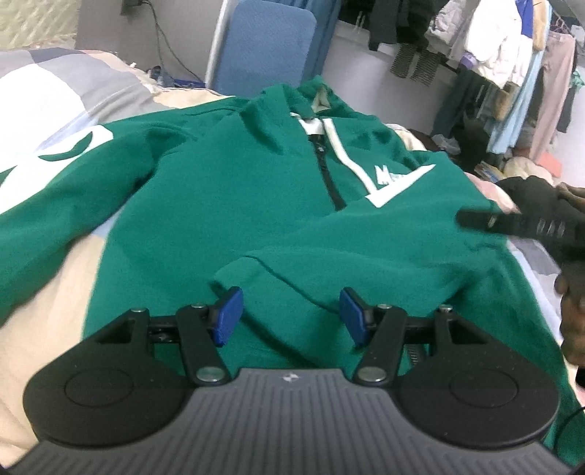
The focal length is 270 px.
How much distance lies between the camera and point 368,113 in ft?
6.782

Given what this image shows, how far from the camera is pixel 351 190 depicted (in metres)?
0.353

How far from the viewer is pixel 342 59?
1.767m

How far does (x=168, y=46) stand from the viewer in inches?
35.50

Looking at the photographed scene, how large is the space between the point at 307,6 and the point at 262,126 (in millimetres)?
1751

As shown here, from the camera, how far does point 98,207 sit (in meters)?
0.200

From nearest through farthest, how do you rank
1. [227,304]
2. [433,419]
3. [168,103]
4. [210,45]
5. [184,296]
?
[433,419]
[227,304]
[184,296]
[168,103]
[210,45]

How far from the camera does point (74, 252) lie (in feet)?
0.573

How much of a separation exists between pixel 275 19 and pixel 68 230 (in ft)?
3.823

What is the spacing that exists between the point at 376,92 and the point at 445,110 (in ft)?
2.090

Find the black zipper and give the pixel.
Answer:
(327, 172)

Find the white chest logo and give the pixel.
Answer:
(399, 183)

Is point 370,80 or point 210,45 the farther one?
point 370,80

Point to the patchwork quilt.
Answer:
[55, 84]

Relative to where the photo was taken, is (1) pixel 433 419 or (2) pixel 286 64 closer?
(1) pixel 433 419

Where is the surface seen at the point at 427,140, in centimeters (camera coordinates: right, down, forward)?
(107.0, -73.5, 191.7)

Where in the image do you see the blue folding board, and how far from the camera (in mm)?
(263, 44), 958 mm

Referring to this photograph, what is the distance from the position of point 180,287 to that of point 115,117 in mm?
351

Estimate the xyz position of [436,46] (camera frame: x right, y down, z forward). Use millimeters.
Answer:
(836, -1087, 1157)

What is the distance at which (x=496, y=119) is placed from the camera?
1174 mm

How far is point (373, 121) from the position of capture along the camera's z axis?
1.541 feet
